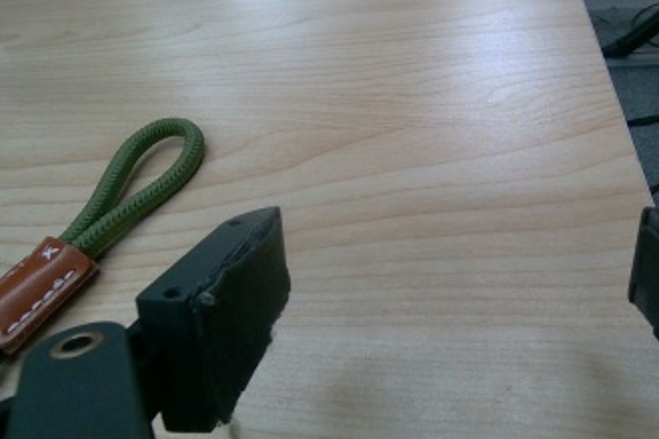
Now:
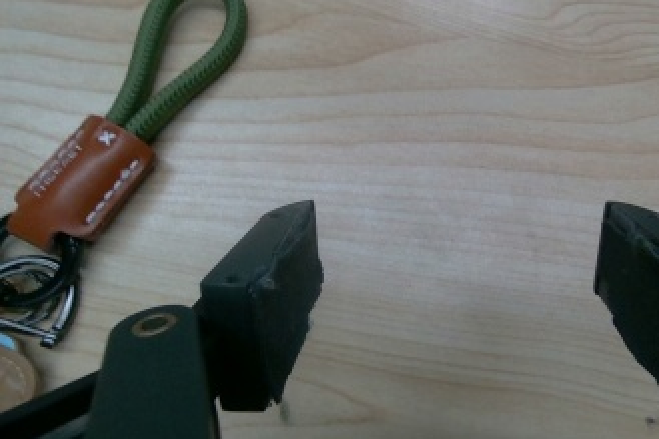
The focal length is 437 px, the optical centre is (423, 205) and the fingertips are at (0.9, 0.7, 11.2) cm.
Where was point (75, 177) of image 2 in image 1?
[9, 293]
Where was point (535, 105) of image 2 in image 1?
[473, 172]
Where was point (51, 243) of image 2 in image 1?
out of view
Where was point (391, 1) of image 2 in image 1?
[333, 114]
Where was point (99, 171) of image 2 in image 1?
[33, 283]
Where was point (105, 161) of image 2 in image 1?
[41, 273]
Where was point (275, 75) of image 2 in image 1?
[222, 187]
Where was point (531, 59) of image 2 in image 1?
[466, 135]
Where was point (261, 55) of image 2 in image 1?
[212, 174]
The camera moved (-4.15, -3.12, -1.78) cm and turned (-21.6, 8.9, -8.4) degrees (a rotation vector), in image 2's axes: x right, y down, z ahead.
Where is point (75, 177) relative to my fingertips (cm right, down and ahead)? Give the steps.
Match in image 1: (9, 293)
Lens distortion: small
Corrected for the turn = (9, 293) rotated by (21.6, -8.9, 8.4) degrees = (-154, 46)
Shift in x = -154 - 75 = -229 px
Pixels from centre = -154 - 423 = -577 px
Depth = (focal length * move right - pixels from centre * move ahead) / shift = (437 * (-4.15) - (-577) * (-1.78)) / (-229) = (-1813.55 - 1027.06) / (-229) = -2840.61 / (-229) = 12.4 cm
Right of the camera = (x - centre x) * depth / focal length = (75 - 423) * 12.4 / 437 = -9.9 cm
Down from the camera = (y - centre y) * depth / focal length = (177 - 205) * 12.4 / 437 = -0.8 cm
From the fingertips = (right, down, depth) - fingertips = (-9.9, -0.8, 12.4) - (0.9, 0.7, 11.2) = (-10.8, -1.5, 1.2) cm
Is that point where the fingertips would close? no
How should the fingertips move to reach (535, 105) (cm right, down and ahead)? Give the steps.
Match in image 1: (473, 172)
Lens distortion: small
Corrected for the turn = (473, 172) rotated by (21.6, -8.9, 8.4) degrees = (424, -3)
Shift in x = 424 - 535 = -111 px
Pixels from centre = 424 - 423 = 1 px
Depth = (focal length * move right - pixels from centre * move ahead) / shift = (437 * (-4.15) - 1 * (-1.78)) / (-111) = (-1813.55 - (-1.78)) / (-111) = -1811.77 / (-111) = 16.3 cm
Right of the camera = (x - centre x) * depth / focal length = (535 - 423) * 16.3 / 437 = 4.2 cm
Down from the camera = (y - centre y) * depth / focal length = (105 - 205) * 16.3 / 437 = -3.7 cm
From the fingertips = (right, down, depth) - fingertips = (4.2, -3.7, 16.3) - (0.9, 0.7, 11.2) = (3.3, -4.4, 5.1) cm
Is that point where the fingertips would close? no
